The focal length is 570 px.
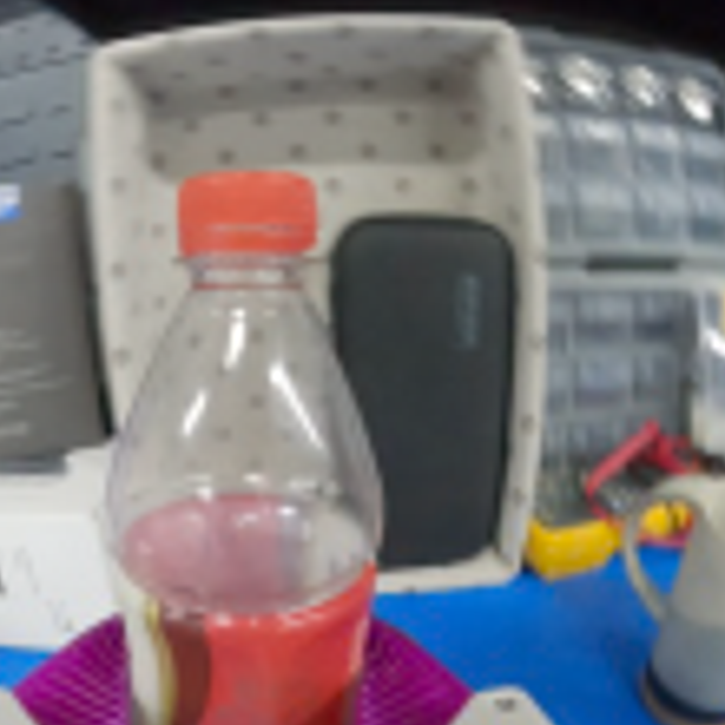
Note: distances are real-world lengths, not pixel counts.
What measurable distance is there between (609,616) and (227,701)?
0.305 m

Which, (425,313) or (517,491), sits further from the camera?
(517,491)

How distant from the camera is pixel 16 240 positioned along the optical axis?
12.89 inches

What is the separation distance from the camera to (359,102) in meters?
0.360

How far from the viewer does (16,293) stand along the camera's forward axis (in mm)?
332

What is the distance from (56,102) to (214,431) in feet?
1.865

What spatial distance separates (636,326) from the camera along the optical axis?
17.02 inches

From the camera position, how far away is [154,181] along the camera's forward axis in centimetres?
35.4

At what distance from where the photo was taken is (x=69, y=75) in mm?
486

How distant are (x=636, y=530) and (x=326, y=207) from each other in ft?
0.896

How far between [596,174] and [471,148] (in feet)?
0.369

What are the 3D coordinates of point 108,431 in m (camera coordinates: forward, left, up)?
(0.396, 0.187, -0.052)

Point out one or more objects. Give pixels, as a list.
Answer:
- pale mug [721, 603]
- red cap [247, 220]
- clear plastic bottle [240, 570]

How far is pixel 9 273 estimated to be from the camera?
328mm

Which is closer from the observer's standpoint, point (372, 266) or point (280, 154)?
point (372, 266)

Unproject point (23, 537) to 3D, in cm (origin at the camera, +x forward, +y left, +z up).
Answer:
(26.0, 17.8, -9.5)

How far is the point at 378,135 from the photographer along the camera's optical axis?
14.40 inches

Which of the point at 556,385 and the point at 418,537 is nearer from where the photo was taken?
the point at 418,537
